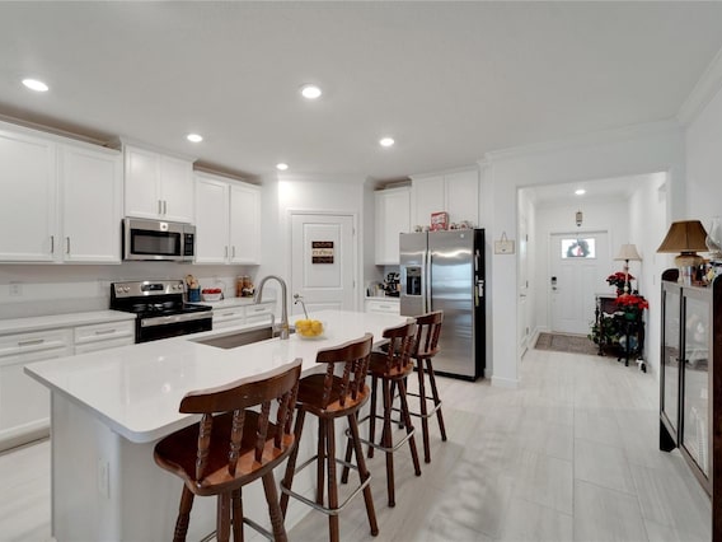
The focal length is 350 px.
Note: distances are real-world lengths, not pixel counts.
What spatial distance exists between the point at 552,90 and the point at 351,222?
272 cm

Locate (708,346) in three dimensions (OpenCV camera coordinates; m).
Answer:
(1.56, 0.34, 1.66)

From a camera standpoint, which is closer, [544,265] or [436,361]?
[436,361]

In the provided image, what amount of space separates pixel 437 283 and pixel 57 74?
3.76 meters

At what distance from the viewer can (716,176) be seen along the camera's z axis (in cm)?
239

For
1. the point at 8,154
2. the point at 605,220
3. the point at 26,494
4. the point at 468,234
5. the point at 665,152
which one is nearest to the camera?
the point at 26,494

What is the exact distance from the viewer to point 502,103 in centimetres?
265

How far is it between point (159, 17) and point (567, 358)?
18.7 ft

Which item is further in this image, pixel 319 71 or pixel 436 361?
pixel 436 361

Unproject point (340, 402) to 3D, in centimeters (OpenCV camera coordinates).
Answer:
(-10, 59, 157)

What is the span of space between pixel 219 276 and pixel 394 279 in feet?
7.86

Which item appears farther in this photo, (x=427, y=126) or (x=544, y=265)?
(x=544, y=265)

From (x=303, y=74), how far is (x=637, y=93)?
2331 mm

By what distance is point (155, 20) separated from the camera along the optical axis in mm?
1696

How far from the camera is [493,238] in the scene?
12.7 ft

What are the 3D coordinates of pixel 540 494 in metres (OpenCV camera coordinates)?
(1.03, 1.29, 2.08)

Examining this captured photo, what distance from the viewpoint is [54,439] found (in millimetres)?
1442

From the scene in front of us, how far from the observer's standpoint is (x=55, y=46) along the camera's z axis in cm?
185

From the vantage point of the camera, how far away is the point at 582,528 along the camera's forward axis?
1.83 meters

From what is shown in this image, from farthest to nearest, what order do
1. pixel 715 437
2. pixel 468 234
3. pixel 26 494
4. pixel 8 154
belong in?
pixel 468 234, pixel 8 154, pixel 26 494, pixel 715 437

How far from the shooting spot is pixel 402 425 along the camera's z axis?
2531 mm

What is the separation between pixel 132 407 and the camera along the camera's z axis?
1073mm

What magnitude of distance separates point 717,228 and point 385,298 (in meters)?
3.13
